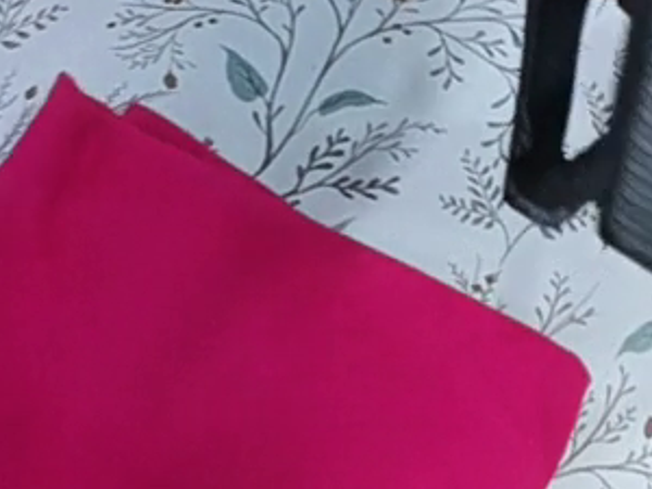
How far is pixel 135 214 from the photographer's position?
25.9 cm

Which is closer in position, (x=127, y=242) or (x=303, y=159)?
(x=127, y=242)

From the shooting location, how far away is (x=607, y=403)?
0.822 ft

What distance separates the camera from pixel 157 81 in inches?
11.88

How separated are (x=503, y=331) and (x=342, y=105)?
115 millimetres

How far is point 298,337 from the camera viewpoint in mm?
243

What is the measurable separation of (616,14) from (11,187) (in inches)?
11.34

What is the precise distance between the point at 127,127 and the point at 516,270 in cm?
15.8

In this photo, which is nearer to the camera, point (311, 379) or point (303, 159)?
point (311, 379)

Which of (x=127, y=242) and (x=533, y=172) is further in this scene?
(x=127, y=242)

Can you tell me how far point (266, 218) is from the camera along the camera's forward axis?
26.2cm

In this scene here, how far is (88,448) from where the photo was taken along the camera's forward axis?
0.740 ft

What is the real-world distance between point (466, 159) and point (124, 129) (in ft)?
0.442

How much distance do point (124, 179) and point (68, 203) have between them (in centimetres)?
2.3

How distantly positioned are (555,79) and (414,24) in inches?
7.24

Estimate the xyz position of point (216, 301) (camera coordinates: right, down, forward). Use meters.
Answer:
(-0.037, 0.019, 0.247)

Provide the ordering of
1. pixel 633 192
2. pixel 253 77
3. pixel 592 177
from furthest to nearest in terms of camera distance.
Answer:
pixel 253 77 > pixel 592 177 > pixel 633 192

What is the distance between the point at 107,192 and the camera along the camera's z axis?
0.261 metres

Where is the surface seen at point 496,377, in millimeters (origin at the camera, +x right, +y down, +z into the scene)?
(57, 45, 241)

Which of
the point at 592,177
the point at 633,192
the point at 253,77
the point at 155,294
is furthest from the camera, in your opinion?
the point at 253,77

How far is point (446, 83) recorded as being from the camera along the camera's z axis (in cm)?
30.8

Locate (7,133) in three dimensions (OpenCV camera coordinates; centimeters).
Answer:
(-13.3, -4.4, 28.7)

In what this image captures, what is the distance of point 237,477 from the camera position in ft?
0.732
